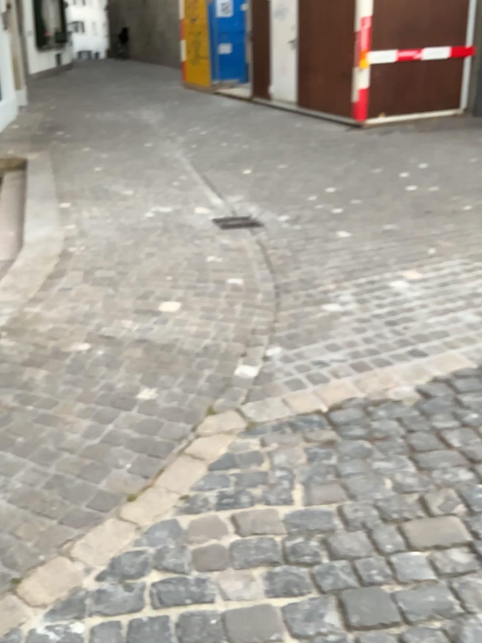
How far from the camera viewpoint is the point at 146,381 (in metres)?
3.11

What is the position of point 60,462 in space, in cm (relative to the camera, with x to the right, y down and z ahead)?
(-68, 53, 251)

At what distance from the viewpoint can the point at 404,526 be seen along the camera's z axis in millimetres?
2214

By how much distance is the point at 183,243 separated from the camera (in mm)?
4939

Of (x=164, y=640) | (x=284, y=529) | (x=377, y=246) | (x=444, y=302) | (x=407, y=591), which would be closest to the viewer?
(x=164, y=640)

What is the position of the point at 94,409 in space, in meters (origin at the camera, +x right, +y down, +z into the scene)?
(-0.63, 0.38, 2.86)

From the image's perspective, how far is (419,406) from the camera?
115 inches

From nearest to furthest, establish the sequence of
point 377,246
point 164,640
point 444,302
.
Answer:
point 164,640
point 444,302
point 377,246

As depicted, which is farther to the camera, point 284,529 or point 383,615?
point 284,529

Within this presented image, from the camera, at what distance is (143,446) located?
263 centimetres

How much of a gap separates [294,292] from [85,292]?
1.29m

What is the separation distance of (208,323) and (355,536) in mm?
1776

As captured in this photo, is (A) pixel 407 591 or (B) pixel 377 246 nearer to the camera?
(A) pixel 407 591

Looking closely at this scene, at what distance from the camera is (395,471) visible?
250cm

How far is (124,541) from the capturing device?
2.14 m

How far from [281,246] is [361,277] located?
79 cm

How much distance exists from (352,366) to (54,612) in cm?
186

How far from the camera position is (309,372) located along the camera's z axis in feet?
10.6

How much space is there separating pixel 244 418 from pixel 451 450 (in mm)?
839

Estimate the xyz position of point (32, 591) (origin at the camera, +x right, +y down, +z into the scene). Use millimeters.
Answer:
(-604, 782, 1945)

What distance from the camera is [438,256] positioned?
15.4 ft

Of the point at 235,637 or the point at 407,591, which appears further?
the point at 407,591

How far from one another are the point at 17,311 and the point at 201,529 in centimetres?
213
